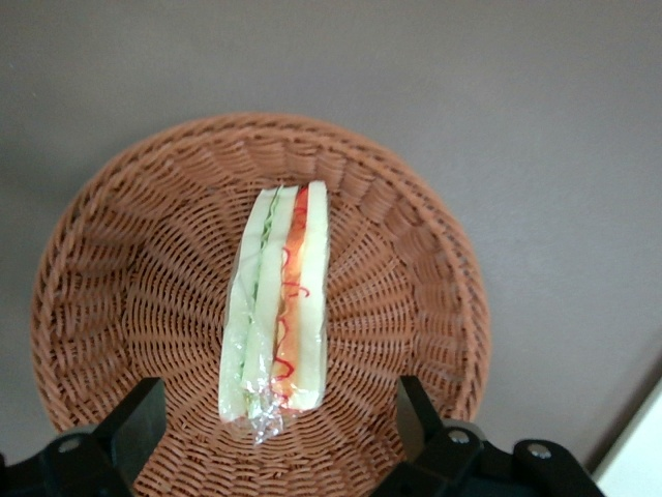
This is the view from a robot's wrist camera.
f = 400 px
Need depth of the spot at <561, 61> from the camera. Reply in plain English. Answer: 11.3 inches.
Based on this photo, what's the distance between the spot at <174, 417> and the spot at <430, 383>? Reply in plain English. Answer: It comes to 7.5 inches.
distance the spot at <561, 61> and the spot at <226, 194>
Reply in plain English. Answer: Approximately 10.2 inches.
What's the z-distance of the spot at <624, 172> from the camera? Reply in plain English. Answer: The depth is 11.7 inches.
The spot at <430, 383> — depth? Reply in plain English. Answer: Maybe 11.1 inches.
The spot at <174, 417> — depth? Reply in plain English. Answer: The spot at <174, 417> sits about 11.8 inches away.
How far away from the viewer does the spot at <156, 217> sit? Reply in plain English. Answer: Close to 10.9 inches.
